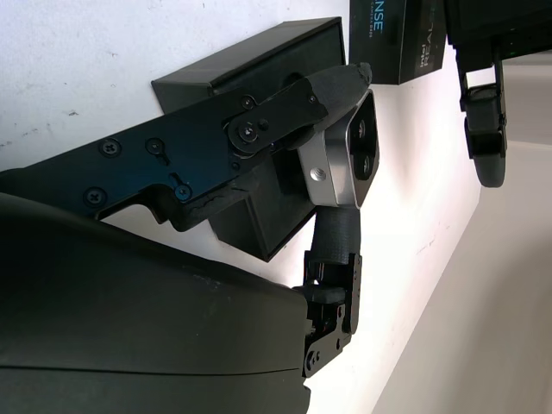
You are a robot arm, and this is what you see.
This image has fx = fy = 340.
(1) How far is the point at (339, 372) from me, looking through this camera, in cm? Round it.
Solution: 34
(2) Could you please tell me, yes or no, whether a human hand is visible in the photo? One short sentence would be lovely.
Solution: No, there is no human hand visible in the photo.
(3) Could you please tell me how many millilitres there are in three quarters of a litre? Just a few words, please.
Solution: 750 millilitres
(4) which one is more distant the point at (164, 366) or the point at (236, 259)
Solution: point at (236, 259)
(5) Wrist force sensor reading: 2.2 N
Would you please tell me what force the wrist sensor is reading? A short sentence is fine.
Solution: The wrist force sensor is reading 2.2 N.
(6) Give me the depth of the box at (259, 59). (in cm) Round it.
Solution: 13
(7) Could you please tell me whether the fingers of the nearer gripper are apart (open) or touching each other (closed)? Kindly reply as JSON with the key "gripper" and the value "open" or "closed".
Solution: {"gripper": "open"}
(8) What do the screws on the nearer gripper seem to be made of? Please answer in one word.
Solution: Metal
